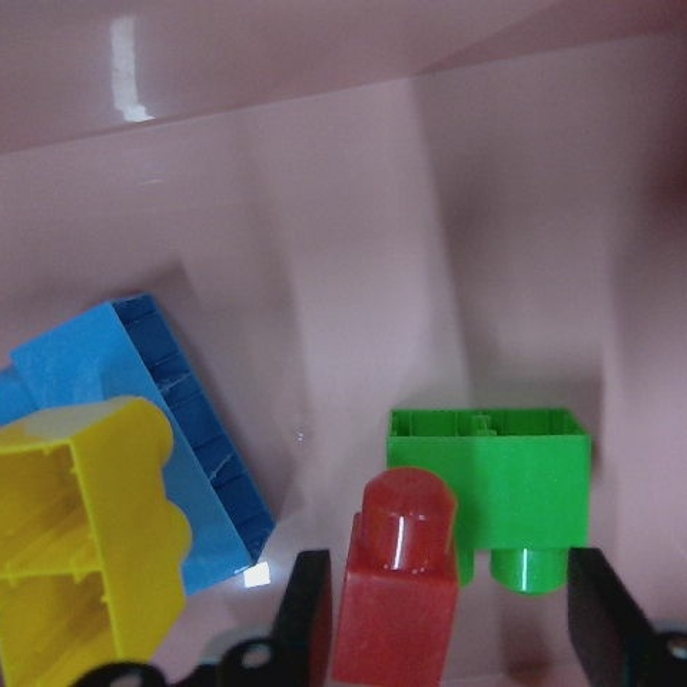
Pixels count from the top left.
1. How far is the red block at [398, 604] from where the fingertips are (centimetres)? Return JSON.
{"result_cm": 3}
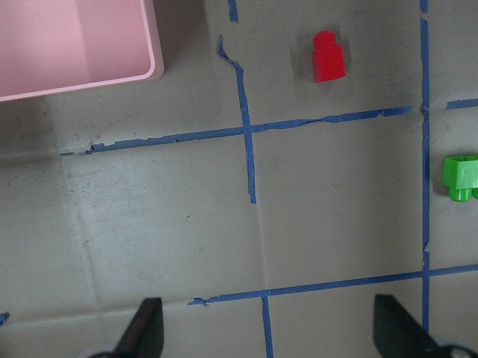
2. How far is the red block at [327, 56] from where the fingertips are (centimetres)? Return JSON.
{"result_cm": 34}
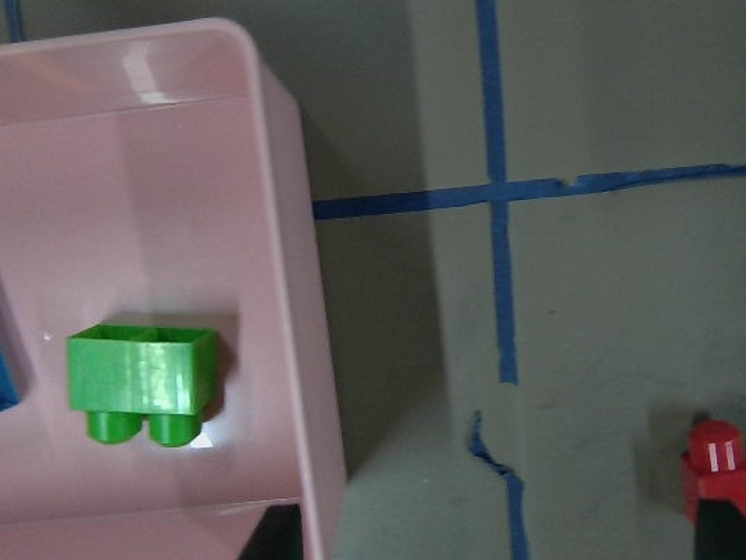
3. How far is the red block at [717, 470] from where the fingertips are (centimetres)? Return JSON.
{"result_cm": 23}
